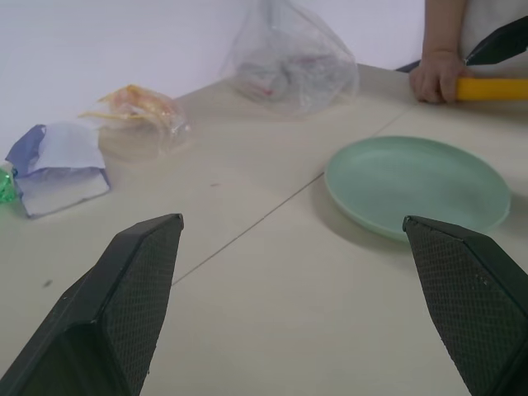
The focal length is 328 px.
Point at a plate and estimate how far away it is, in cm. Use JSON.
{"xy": [417, 177], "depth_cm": 39.2}
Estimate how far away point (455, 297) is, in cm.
7.6
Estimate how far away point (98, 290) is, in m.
0.06
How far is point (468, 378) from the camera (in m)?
0.07
